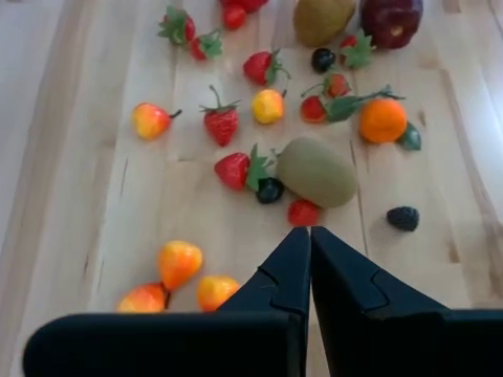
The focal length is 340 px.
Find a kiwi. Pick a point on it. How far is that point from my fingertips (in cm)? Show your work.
Where the fingertips would meet: at (317, 245), depth: about 10.9 cm
Kiwi: at (315, 172), depth: about 27.8 cm
Ahead = object depth - fingertip depth = 27.8 - 10.9 = 16.9 cm
Right of the fingertips: about 1.5 cm
Down from the fingertips: about -3.1 cm
Total distance = sqrt(ahead^2 + right^2 + down^2) = sqrt(16.9^2 + 1.5^2 + (-3.1)^2) = 17.2 cm
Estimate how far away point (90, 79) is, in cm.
33.1
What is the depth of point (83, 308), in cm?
25.3
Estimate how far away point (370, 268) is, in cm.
7.5
